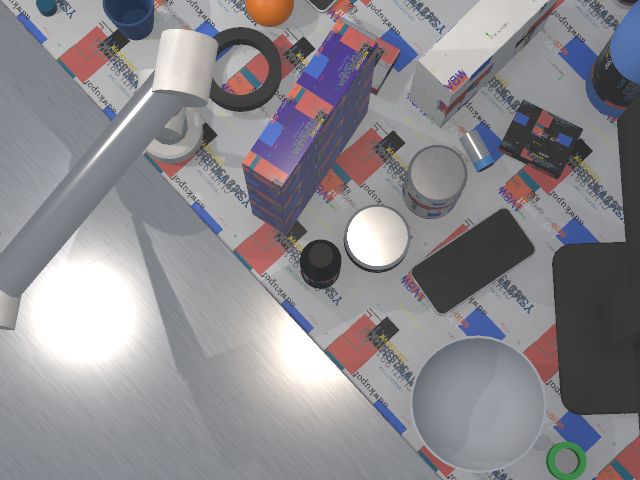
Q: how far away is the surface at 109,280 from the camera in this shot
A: 2.56 m
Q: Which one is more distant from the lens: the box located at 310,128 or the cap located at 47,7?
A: The cap
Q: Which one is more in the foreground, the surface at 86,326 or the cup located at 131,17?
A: The cup located at 131,17
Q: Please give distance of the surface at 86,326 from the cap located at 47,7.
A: 0.85 m
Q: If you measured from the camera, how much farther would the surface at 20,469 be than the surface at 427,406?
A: 0.74 m
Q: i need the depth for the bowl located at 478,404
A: 1.77 m
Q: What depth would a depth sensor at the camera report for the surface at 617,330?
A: 1.68 m
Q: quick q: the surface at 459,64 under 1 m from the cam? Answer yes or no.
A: No
